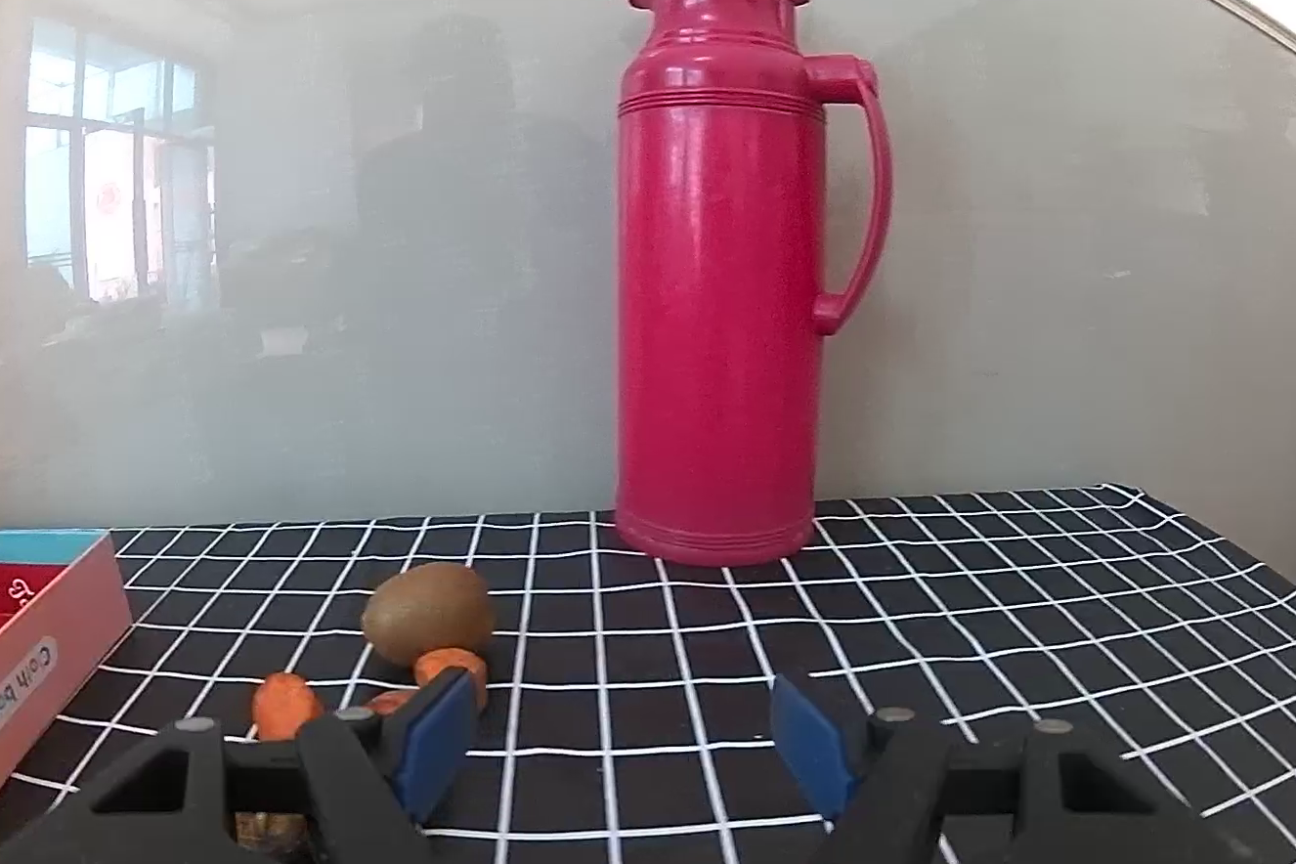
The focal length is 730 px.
> Taking the pale oval label as the reference point, is the brown fruit at (422, 610) to the right or to the left in the picture?
Right
> Is the width of the brown fruit at (422, 610) too great for fingers that open to 81 millimeters?
No
